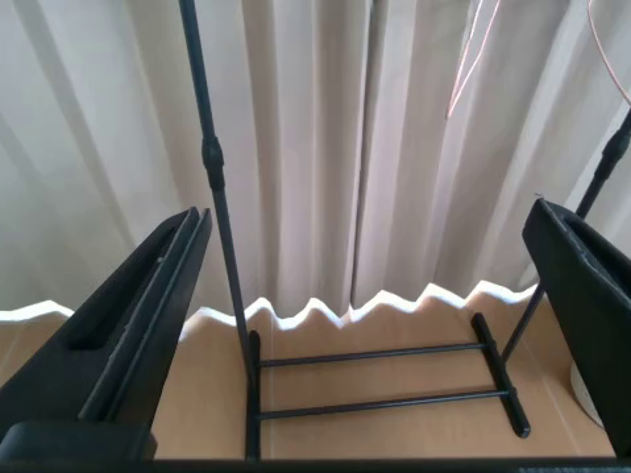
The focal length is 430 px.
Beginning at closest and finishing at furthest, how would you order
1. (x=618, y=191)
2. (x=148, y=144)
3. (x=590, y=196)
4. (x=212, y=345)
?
(x=590, y=196), (x=148, y=144), (x=618, y=191), (x=212, y=345)

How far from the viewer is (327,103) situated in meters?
0.996

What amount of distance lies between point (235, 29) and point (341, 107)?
272 millimetres

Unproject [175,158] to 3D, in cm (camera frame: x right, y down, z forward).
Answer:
(-34.0, -19.0, 107.4)

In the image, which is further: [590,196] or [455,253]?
[455,253]

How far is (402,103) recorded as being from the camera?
1006 millimetres

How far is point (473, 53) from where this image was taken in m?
0.929

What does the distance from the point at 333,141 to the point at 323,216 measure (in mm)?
256

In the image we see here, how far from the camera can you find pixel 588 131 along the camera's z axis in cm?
106.8

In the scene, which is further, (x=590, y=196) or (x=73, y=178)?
(x=73, y=178)

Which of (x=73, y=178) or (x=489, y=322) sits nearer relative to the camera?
(x=73, y=178)

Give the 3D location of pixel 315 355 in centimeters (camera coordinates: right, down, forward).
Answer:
(0.3, 38.4, 139.6)

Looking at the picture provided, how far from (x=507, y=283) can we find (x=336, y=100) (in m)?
0.974

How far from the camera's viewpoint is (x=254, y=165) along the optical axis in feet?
3.600

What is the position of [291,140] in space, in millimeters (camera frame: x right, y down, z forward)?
(-55, -230, 1040)

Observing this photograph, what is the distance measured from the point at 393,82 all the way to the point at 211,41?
390 millimetres

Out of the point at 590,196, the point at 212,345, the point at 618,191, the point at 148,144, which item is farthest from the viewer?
the point at 212,345

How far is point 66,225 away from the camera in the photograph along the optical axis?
1.231 meters

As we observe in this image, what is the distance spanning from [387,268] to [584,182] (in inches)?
24.87

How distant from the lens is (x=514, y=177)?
1.140 meters

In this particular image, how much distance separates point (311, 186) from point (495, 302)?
2.776 ft

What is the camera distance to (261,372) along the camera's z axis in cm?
135.8

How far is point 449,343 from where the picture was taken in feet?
4.645
